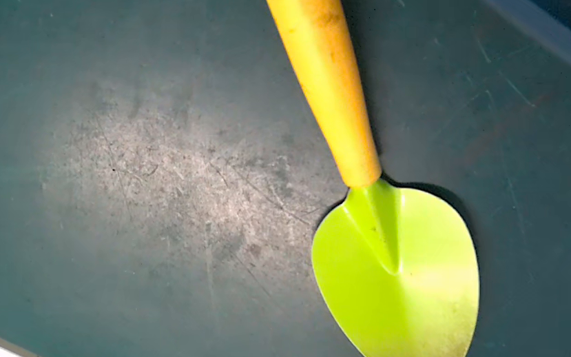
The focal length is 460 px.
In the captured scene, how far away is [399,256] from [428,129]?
2.30 inches

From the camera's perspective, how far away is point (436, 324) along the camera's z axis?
0.808 feet

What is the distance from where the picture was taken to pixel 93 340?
29.0 cm

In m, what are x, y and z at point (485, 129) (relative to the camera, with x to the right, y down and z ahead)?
(0.081, -0.018, 0.222)

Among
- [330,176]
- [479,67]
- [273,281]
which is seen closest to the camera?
[479,67]

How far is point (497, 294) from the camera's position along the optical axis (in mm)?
247

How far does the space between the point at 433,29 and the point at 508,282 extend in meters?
0.116

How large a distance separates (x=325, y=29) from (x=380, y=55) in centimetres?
4.2

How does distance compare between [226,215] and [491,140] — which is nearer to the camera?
[491,140]

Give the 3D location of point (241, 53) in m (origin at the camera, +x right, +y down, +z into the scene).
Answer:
(-0.022, -0.054, 0.220)

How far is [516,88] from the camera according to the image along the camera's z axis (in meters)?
0.216

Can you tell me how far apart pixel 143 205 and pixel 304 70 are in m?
0.117

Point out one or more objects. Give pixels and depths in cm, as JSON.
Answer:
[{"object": "orange-handled shovel", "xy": [347, 107], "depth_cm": 20.0}]

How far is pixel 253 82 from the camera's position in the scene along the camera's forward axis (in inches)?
8.83

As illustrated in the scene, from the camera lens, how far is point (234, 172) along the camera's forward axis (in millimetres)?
240

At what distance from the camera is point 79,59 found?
22.8 centimetres

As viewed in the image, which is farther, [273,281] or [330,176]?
[273,281]

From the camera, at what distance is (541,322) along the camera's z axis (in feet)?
0.818
